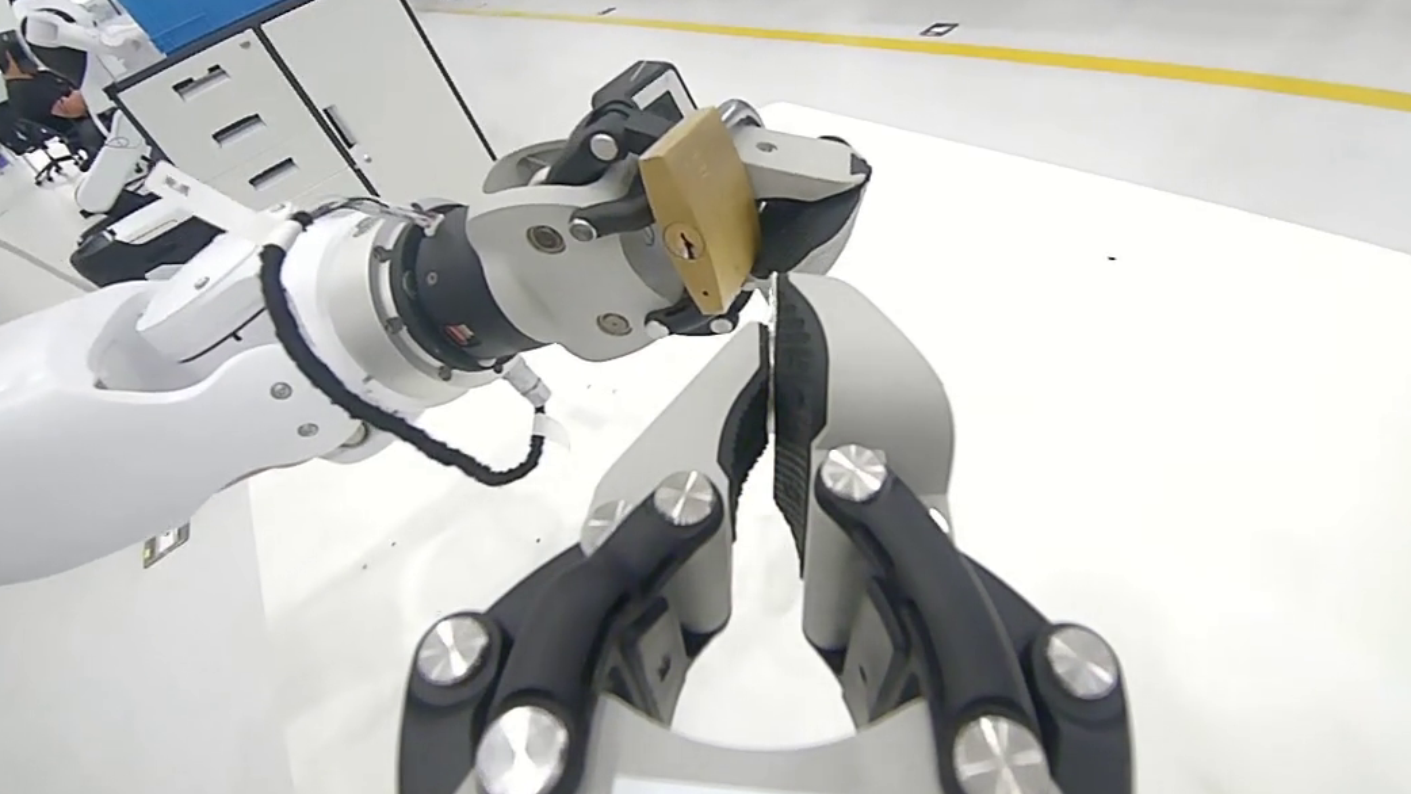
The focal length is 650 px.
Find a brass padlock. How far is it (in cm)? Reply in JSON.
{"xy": [702, 229], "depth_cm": 18.0}
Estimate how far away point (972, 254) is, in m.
0.431
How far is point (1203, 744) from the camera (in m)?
0.211
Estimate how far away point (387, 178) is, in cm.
187.6
